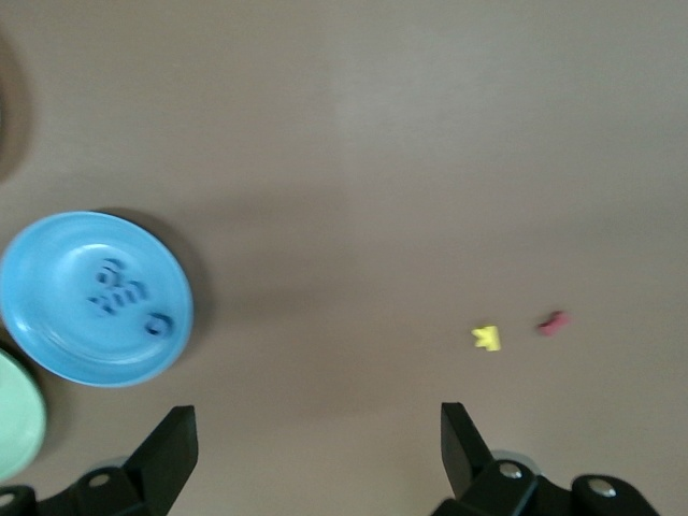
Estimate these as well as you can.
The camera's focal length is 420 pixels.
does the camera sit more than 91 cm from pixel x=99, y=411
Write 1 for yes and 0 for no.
0
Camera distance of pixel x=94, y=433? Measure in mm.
512 mm
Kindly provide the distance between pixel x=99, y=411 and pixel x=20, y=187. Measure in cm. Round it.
27 cm
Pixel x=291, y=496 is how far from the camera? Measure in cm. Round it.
55 cm
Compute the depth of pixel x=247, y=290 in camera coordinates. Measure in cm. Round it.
47 cm
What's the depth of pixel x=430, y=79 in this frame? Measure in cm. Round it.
42 cm
